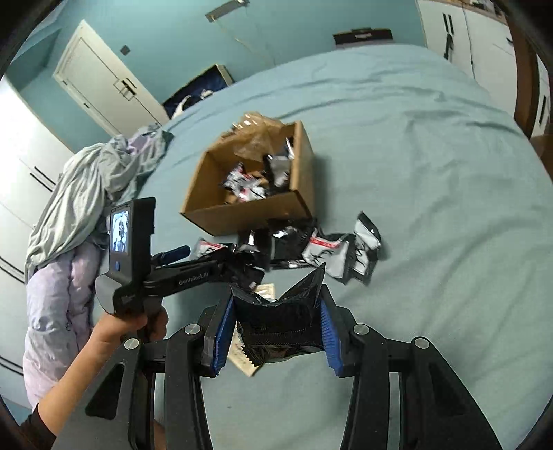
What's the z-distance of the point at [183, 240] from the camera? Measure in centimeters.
36.7 cm from the camera.
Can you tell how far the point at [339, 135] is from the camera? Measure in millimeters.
It's about 325 mm away.
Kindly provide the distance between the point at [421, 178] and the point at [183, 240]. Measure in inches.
Just about 15.7 in.
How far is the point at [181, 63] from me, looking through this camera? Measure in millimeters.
I'd say 1248 mm.
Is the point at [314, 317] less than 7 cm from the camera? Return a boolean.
false
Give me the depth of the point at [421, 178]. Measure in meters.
I'd say 0.226 m.
